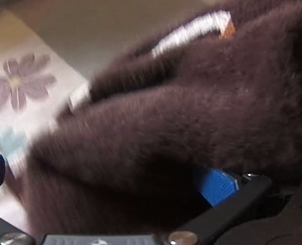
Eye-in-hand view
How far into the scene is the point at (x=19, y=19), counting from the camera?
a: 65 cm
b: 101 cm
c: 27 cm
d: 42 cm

d

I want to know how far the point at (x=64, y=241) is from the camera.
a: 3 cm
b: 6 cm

b

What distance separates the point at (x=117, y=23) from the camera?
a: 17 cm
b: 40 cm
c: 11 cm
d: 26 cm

b

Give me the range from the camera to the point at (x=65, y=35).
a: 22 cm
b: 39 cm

b

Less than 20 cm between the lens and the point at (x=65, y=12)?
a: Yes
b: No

b

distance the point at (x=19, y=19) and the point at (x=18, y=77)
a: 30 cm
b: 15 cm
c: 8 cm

b

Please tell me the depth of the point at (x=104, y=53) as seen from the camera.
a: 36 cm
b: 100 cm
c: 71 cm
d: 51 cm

a

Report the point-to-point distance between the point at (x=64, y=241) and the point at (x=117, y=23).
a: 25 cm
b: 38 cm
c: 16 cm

b

